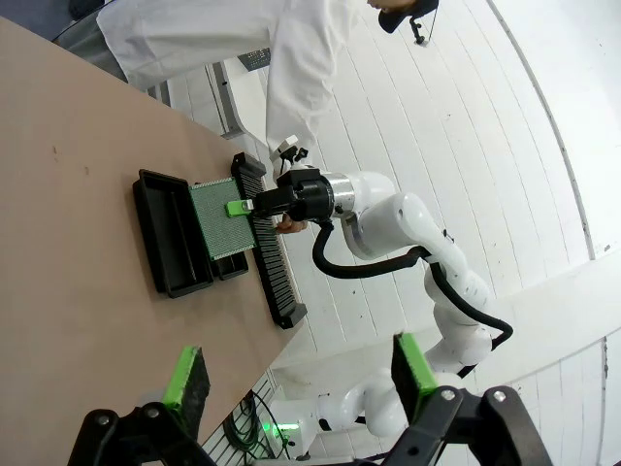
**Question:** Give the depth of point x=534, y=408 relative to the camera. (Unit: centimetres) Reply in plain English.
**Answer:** In this image, the depth of point x=534, y=408 is roughly 175.0 cm.

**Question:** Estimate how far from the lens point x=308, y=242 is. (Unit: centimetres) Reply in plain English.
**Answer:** From where the picture was taken, point x=308, y=242 is about 213.0 cm away.

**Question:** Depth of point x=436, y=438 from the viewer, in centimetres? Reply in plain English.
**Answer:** Point x=436, y=438 lies at roughly 7.7 cm from the camera.

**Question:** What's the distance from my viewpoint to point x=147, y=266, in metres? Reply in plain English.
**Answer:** The distance from the camera to point x=147, y=266 is 0.466 m.

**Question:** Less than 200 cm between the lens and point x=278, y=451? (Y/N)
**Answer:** Y

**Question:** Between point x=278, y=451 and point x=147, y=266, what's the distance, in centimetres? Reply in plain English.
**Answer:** The actual distance between point x=278, y=451 and point x=147, y=266 is close to 72.9 cm.

